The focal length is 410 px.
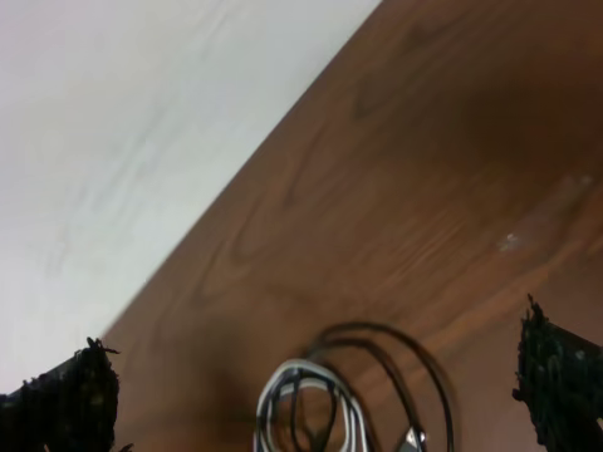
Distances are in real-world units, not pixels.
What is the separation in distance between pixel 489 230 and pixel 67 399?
33.2 centimetres

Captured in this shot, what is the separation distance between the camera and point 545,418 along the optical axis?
8.5 cm

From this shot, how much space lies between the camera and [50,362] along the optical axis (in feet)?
2.331

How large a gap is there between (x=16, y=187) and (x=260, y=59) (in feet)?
1.012

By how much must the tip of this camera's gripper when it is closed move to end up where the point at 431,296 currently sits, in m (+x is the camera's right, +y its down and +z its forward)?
(0.115, 0.028, 0.264)

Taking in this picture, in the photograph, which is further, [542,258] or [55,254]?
[55,254]

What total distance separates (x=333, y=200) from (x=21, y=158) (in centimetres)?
33.6

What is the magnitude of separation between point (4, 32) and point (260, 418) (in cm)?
44.4

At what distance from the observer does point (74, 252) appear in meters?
0.555

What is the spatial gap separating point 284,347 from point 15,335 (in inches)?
18.01

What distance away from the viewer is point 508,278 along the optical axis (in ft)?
1.059

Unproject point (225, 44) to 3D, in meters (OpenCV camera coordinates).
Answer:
(-0.081, -0.194, 0.433)

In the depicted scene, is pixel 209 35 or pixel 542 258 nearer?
pixel 542 258

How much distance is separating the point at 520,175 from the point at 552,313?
11.2 centimetres

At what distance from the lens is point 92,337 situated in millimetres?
710

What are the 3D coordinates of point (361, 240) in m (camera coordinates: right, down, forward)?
(0.061, 0.015, 0.417)

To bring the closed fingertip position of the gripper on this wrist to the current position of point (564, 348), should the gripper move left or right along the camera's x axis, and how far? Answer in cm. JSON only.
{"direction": "right", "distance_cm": 5.1}

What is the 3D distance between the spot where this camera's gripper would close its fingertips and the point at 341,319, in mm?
326

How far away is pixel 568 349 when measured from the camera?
77 millimetres

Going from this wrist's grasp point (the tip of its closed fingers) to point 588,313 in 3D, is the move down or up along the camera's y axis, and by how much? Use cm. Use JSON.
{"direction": "down", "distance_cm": 2.7}

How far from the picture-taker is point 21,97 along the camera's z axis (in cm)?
38.6

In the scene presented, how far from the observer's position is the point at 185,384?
0.541m

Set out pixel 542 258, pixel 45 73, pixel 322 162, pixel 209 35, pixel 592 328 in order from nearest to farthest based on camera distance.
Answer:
pixel 592 328 < pixel 542 258 < pixel 45 73 < pixel 209 35 < pixel 322 162

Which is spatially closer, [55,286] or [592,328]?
[592,328]

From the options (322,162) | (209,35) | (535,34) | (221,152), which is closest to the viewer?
(535,34)

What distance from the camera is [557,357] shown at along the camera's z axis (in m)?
0.079

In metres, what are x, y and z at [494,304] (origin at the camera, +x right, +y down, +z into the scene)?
(0.155, 0.063, 0.325)
